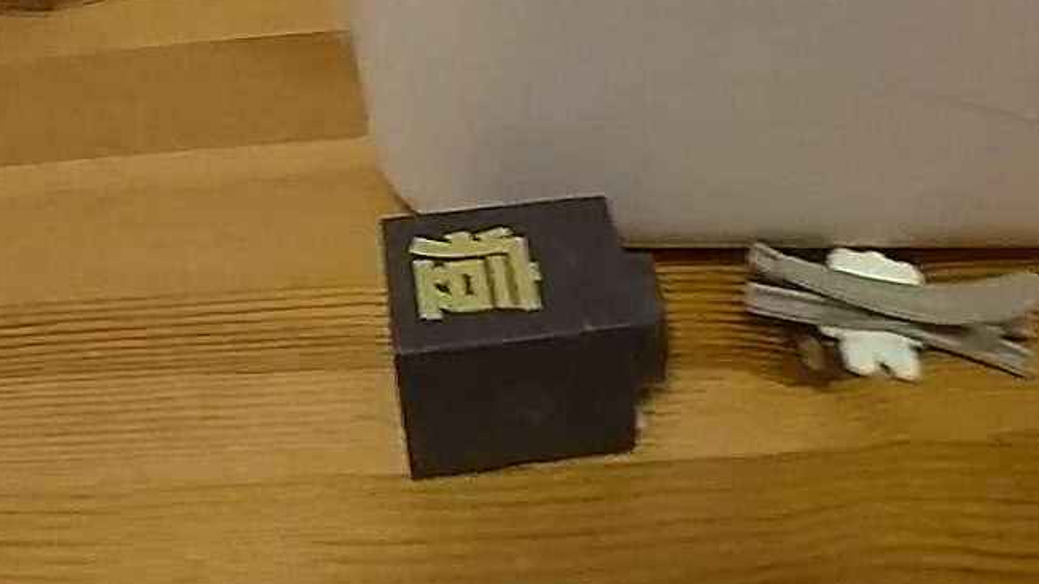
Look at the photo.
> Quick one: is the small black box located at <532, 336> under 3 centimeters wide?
No.
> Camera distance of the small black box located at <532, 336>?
Around 18.0 centimeters.
